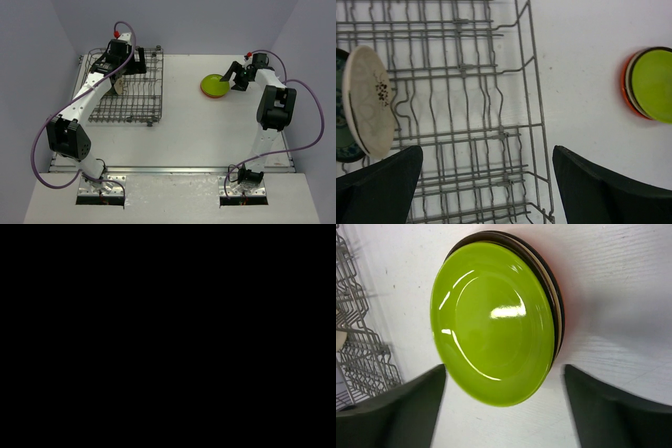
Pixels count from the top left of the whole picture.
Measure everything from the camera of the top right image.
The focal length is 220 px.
Relative to the jaws, the side-to-side position of the orange plate located at (x=623, y=89) is twenty-six centimetres to the right.
Projected onto the approach axis, the distance from the fingertips to the orange plate located at (x=623, y=89) comes to twenty-five centimetres.
